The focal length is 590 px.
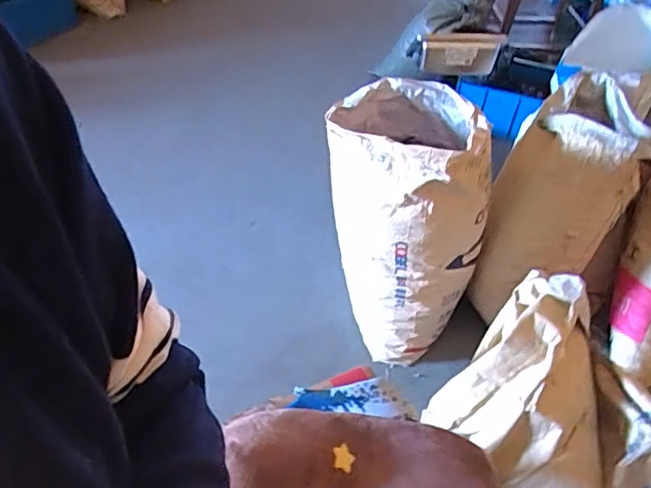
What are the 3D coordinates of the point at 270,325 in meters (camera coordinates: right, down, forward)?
(-0.179, 0.268, 1.935)

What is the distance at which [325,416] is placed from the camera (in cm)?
89.3

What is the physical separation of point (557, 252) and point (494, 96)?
1.170 m

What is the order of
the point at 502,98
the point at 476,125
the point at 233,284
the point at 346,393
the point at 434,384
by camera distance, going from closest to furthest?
the point at 346,393, the point at 476,125, the point at 434,384, the point at 233,284, the point at 502,98

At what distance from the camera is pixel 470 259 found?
1527 mm

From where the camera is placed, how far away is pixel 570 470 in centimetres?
126.5

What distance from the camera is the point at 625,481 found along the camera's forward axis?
1.231 meters

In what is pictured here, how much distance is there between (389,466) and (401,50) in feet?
6.863

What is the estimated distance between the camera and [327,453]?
0.842 metres

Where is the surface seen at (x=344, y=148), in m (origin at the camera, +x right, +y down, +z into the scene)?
(0.045, -0.227, 1.396)

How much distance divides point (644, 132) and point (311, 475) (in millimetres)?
1264

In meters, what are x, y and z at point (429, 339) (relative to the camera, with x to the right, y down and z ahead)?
(0.288, 0.263, 1.615)

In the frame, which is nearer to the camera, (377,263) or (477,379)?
(477,379)

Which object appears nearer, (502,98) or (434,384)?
(434,384)

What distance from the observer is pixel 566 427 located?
4.083 feet

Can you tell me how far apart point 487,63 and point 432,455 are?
124.6 centimetres

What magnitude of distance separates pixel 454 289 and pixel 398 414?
0.675 metres

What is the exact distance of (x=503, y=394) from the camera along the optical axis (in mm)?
1296

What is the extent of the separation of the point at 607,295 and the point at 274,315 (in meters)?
1.028

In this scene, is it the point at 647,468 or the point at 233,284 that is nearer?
the point at 647,468

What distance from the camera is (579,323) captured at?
1.390 metres

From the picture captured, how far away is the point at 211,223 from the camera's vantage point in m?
2.193

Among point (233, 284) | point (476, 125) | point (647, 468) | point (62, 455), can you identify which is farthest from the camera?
point (233, 284)
